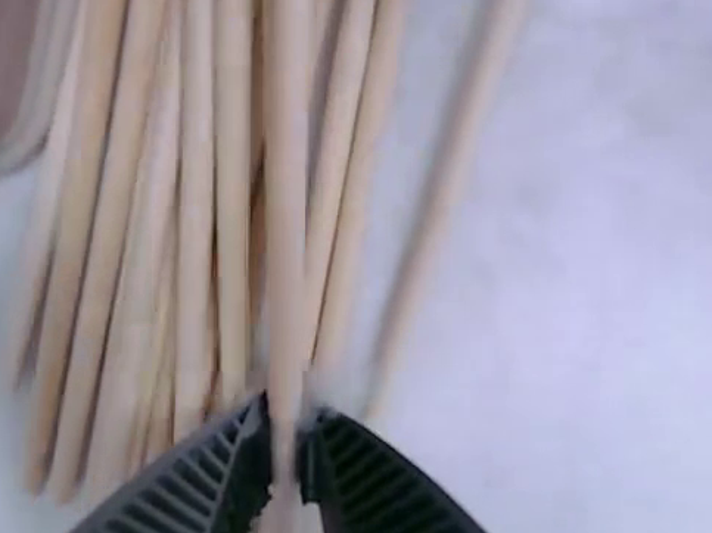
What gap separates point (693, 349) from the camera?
13.3 centimetres

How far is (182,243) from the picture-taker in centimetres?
12.7

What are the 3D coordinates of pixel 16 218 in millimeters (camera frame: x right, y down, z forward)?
(-69, -10, 133)

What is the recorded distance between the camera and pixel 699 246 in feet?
0.42

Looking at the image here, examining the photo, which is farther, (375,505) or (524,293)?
(524,293)

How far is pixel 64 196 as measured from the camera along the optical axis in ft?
0.42

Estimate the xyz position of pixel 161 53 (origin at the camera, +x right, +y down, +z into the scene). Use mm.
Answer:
(-33, -37, 115)

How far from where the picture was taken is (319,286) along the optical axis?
0.426 feet

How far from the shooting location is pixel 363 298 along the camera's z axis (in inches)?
5.32

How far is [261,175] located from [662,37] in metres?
0.07

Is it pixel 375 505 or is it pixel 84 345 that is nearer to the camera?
pixel 375 505

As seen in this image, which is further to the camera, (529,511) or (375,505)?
(529,511)

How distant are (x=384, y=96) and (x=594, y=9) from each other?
3.7cm

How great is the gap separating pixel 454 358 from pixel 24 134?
0.314ft

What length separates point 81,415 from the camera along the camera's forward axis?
0.14m

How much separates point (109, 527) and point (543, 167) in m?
0.09

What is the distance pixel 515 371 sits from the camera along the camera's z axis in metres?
0.14

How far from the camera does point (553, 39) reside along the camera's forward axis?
0.12 metres

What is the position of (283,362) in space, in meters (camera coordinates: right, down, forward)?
(-0.014, 0.019, 0.126)

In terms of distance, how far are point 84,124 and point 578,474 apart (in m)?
0.12

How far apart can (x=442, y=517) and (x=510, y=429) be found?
0.05 m
